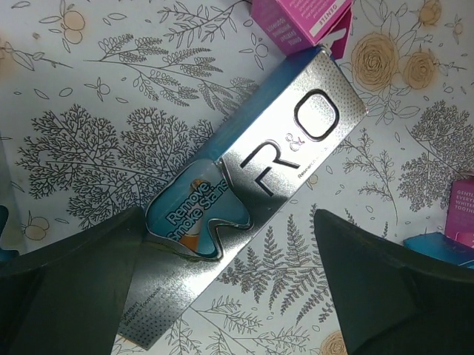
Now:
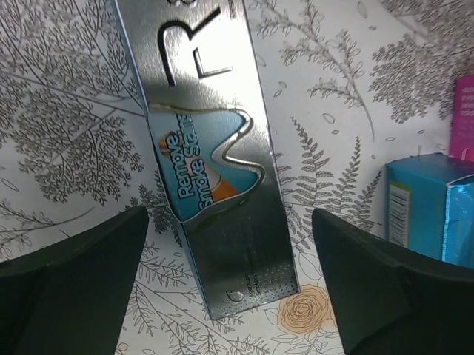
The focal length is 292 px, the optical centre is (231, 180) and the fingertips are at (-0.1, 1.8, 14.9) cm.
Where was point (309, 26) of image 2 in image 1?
[363, 147]
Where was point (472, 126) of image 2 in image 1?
[463, 217]
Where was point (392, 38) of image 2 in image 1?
[414, 155]
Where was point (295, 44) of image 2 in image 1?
[353, 159]
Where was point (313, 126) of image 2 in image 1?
[358, 214]
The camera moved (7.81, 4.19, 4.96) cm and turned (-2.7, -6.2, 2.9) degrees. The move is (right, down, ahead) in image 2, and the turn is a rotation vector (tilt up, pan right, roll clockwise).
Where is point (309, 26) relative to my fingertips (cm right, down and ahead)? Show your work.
In image 1: (363, 147)
Lens distortion: small
Without the rotation = (363, 147) rotated by (2.7, 6.2, -2.9) degrees = (402, 123)
Parallax in y = 123 - 26 = 97 px
Pixels from centre = 123 - 180 = -57 px
Depth = (focal length * move down - pixels from centre * move ahead) / parallax = (292 * 4.19 - (-57) * 4.96) / 97 = (1223.48 - (-282.72)) / 97 = 1506.2 / 97 = 15.5 cm
Right of the camera = (x - centre x) * depth / focal length = (309 - 231) * 15.5 / 292 = 4.1 cm
Down from the camera = (y - centre y) * depth / focal length = (26 - 180) * 15.5 / 292 = -8.2 cm
Offset = (right, down, depth) - fingertips = (4.1, -8.2, 15.5) - (-0.1, 1.8, 14.9) = (4.2, -10.0, 0.6) cm
If I closed now, would that point be between the fingertips? no
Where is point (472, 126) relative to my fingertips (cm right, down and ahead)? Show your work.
In image 1: (463, 217)
Lens distortion: small
Without the rotation = (463, 217) rotated by (2.7, 6.2, -2.9) degrees = (520, 192)
Parallax in y = 192 - 126 = 66 px
Pixels from centre = 192 - 180 = 12 px
Depth = (focal length * move down - pixels from centre * move ahead) / parallax = (292 * 4.19 - 12 * 4.96) / 66 = (1223.48 - 59.52) / 66 = 1163.96 / 66 = 17.6 cm
Right of the camera: about 14.8 cm
Down from the camera: about -3.3 cm
Offset = (right, down, depth) - fingertips = (14.8, -3.3, 17.6) - (-0.1, 1.8, 14.9) = (14.9, -5.1, 2.7) cm
If I closed now, would that point be between the fingertips? no
